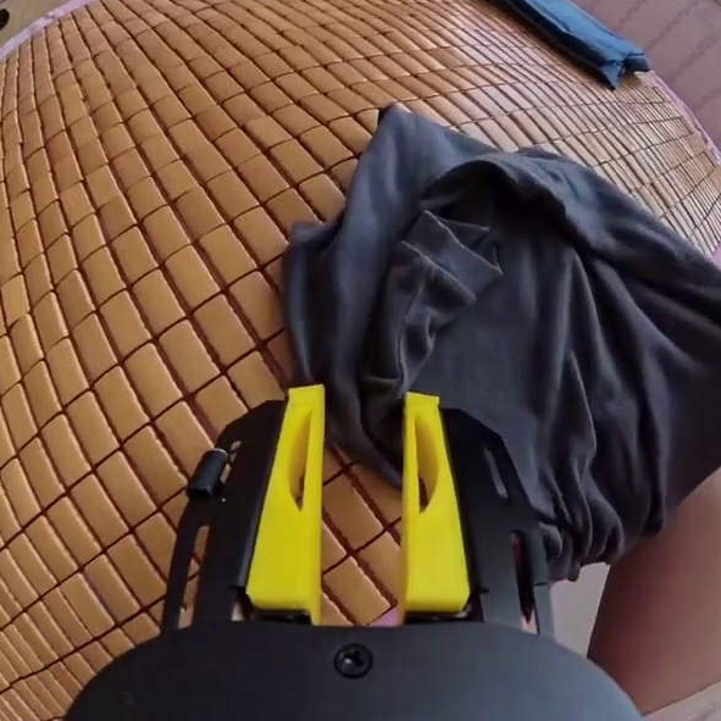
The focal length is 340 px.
Checking: how far is point <549, 369> from my camera right now?

7.3 inches.

What's the distance from my viewpoint to point <395, 181>?

7.8 inches.

Which sits further from the lens, point <493, 103> or point <351, 236>?

Point <493, 103>.

does the camera sit more than 4 inches from point <170, 203>

Yes.

Which sits further from the lens, point <227, 125> or point <103, 275>?

Point <227, 125>.

Determine the distance from point <493, 103> to point <351, 236>.

9.1 inches.

